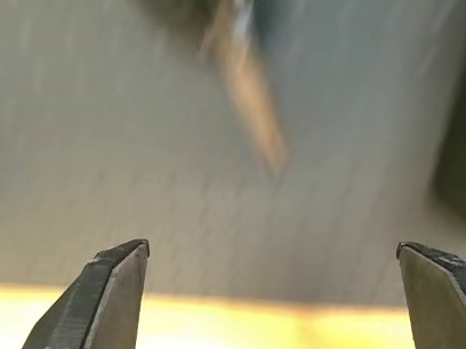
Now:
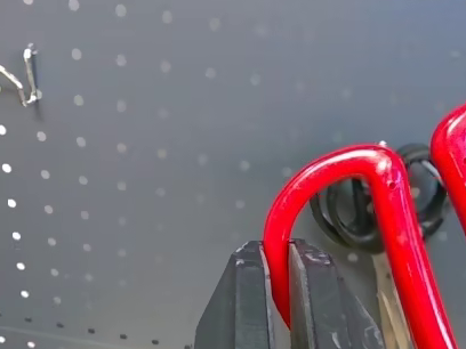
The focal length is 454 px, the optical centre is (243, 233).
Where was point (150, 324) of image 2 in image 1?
[15, 149]
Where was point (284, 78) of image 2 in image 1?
out of view
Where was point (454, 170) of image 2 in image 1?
moved
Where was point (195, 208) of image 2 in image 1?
out of view
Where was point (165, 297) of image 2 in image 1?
[18, 114]
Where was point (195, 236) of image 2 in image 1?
[23, 33]
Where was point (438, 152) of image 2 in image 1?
moved
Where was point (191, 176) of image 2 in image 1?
out of view
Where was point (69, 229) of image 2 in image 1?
out of view
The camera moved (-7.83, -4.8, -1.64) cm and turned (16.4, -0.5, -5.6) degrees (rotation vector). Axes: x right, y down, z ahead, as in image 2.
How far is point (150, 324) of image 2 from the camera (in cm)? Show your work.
Match in image 1: (15, 149)
Lens distortion: small
With the camera's turn undone = (15, 149) rotated by (-16.4, 0.5, 5.6) degrees = (27, 259)
Disparity in x = 27 - 150 = -123 px
Pixels from centre = 27 - 243 = -216 px
Depth = (focal length · move right - pixels from centre · move ahead) / disparity = (454 · (-7.83) - (-216) · (-1.64)) / (-123) = (-3554.82 - 354.24) / (-123) = -3909.06 / (-123) = 31.8 cm
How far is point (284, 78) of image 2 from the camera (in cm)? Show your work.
Match in image 1: out of view, so can't triangulate
Estimated depth ≈ 23.2 cm
